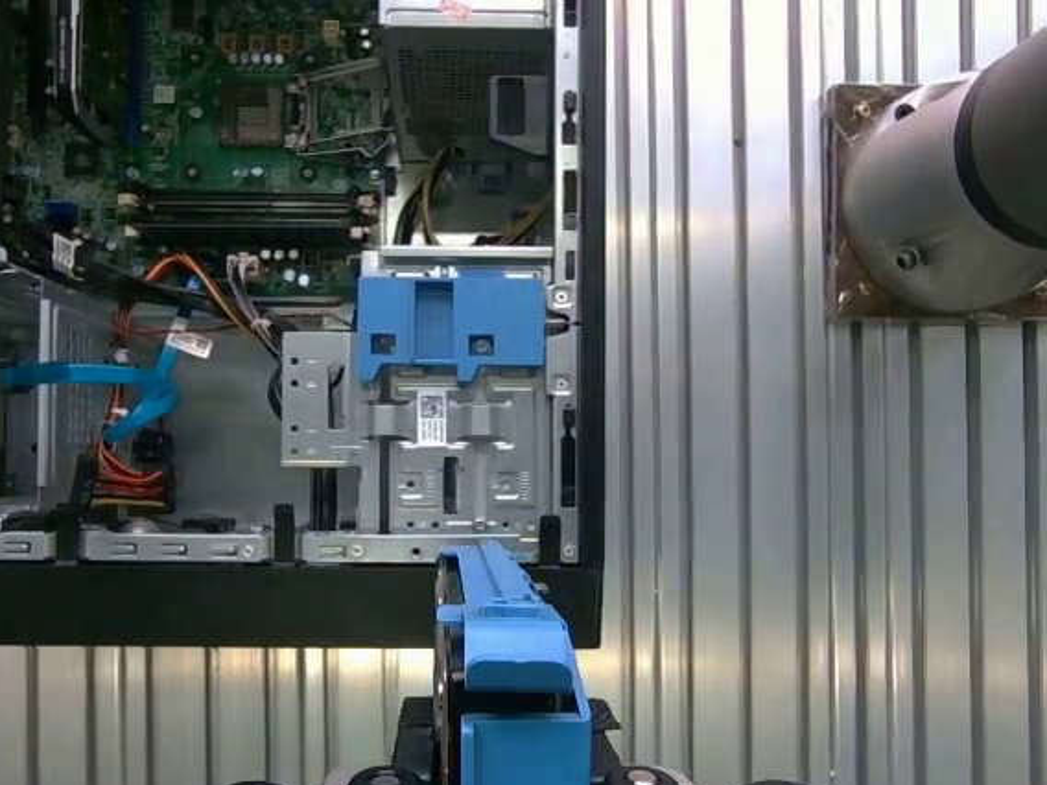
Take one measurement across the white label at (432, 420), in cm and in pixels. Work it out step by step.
Real span ~ 2.5 cm
Opposite edges: (432, 389), (432, 446)
Apparent span = 446 - 389 = 57 px
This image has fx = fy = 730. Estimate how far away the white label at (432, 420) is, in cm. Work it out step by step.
Depth = focal length * real span / apparent span = 730 * 2.5 / 57 = 32.0 cm
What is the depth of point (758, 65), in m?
0.497
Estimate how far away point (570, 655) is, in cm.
11.9
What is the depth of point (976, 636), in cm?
49.5
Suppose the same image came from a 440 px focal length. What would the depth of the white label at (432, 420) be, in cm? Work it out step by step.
Depth = focal length * real span / apparent span = 440 * 2.5 / 57 = 19.3 cm
